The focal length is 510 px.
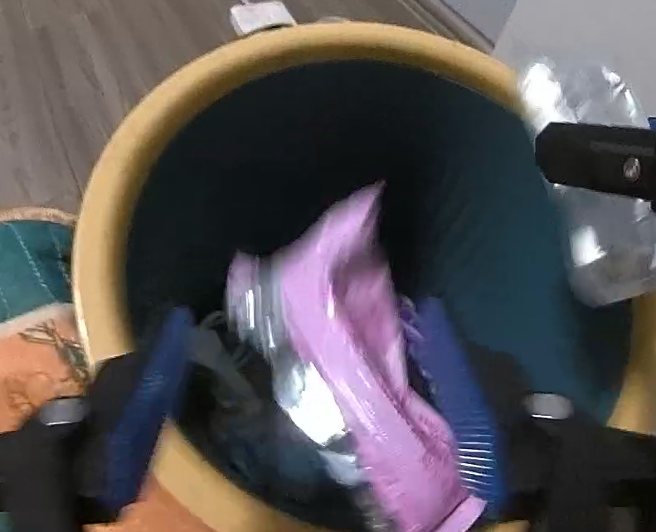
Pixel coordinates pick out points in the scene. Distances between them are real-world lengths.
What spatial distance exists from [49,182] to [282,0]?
0.427 m

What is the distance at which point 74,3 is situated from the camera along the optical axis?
0.599 meters

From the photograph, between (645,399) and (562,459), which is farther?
(645,399)

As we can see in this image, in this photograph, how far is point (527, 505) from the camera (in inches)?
2.68

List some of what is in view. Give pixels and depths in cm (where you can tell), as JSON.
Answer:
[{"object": "blurred pink wrapper", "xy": [351, 365]}, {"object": "silver foil blister tray", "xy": [609, 252], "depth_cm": 13.7}]

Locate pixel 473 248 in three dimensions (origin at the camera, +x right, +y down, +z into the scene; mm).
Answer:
(99, -10, 337)

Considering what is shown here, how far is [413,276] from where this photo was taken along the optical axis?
0.403 meters

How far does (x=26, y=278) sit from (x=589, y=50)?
1.278ft

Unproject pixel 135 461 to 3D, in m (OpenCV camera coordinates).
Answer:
(-0.033, 0.036, 0.081)

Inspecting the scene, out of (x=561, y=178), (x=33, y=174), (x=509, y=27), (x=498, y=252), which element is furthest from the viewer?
(x=33, y=174)

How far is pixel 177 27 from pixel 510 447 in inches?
26.46

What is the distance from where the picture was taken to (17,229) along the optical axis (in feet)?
0.651

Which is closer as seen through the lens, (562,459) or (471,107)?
(562,459)

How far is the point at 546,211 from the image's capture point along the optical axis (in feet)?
0.896

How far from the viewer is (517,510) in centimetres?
6.9

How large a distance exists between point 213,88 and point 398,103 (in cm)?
11.1

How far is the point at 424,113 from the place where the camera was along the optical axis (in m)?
0.282

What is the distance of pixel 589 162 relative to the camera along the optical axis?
12.0 centimetres
